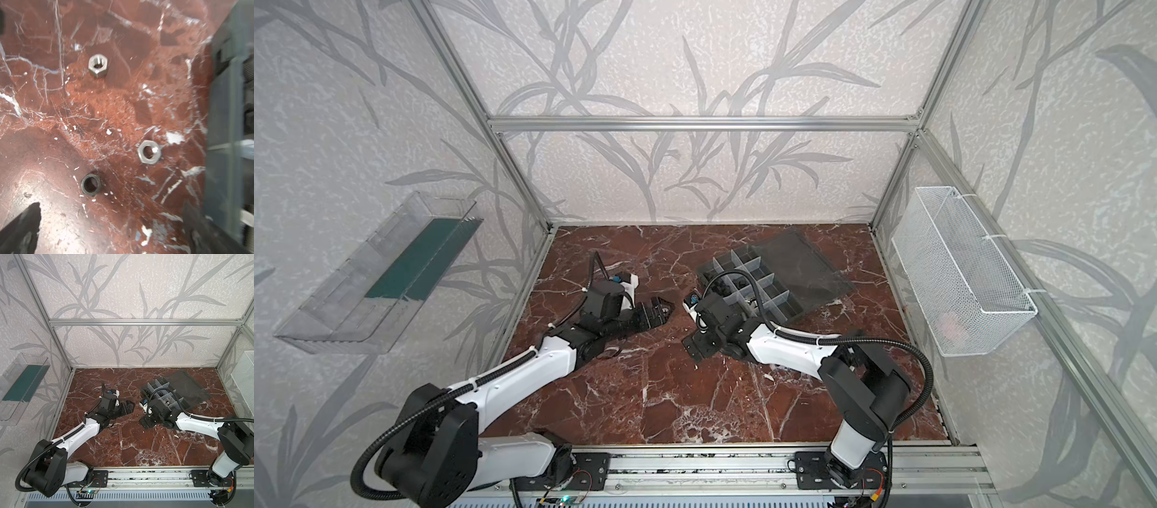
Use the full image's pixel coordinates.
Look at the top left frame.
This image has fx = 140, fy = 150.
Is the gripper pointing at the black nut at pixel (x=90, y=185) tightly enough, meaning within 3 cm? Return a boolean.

false

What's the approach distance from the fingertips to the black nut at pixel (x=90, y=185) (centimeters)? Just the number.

5.3

